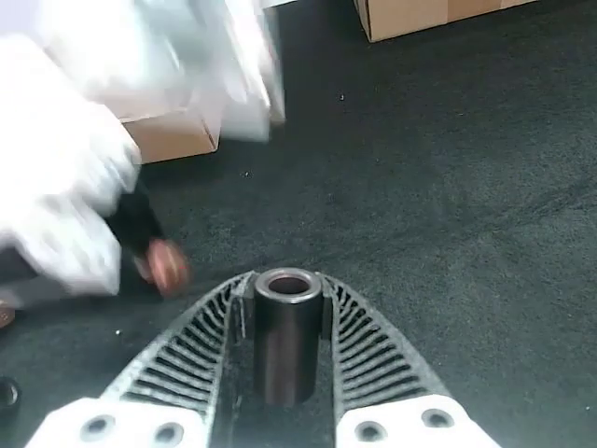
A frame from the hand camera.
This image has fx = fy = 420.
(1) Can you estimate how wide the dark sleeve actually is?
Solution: 1.9 centimetres
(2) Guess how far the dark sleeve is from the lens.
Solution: 12.0 centimetres
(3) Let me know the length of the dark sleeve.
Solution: 4.2 centimetres
